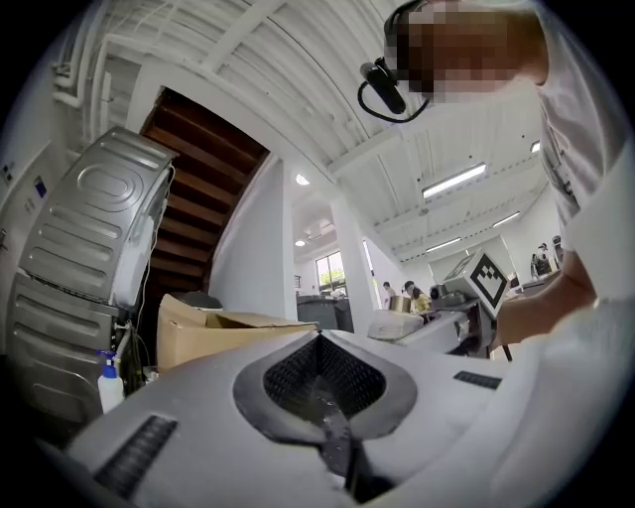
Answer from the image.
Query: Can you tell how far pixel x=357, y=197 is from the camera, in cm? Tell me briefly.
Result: About 255 centimeters.
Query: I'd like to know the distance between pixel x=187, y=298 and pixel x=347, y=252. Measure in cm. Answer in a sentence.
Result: That's roughly 166 centimeters.
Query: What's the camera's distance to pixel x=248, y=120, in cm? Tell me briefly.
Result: Approximately 103 centimeters.
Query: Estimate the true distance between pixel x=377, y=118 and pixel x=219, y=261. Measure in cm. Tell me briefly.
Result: roughly 288 centimeters
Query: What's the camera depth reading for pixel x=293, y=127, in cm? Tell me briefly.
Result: About 136 centimeters from the camera.
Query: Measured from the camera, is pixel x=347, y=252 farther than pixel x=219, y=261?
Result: No.
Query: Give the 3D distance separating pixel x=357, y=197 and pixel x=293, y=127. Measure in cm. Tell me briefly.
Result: About 159 centimeters.
